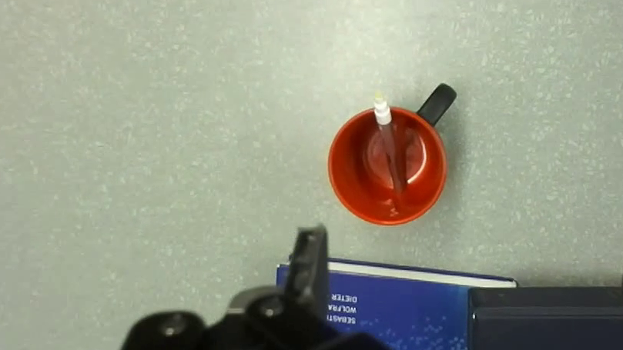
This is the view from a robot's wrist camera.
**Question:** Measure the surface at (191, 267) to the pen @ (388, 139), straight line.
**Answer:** 25.6 cm

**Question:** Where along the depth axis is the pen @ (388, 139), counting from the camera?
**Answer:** 42.4 cm

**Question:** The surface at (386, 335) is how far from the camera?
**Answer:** 49.1 cm

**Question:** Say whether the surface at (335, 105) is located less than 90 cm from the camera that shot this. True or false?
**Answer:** true

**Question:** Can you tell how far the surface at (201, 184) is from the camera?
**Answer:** 55.2 cm

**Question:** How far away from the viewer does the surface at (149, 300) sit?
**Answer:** 58.7 cm

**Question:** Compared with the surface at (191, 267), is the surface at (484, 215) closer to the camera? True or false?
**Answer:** true

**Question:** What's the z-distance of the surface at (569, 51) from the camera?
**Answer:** 44.7 cm

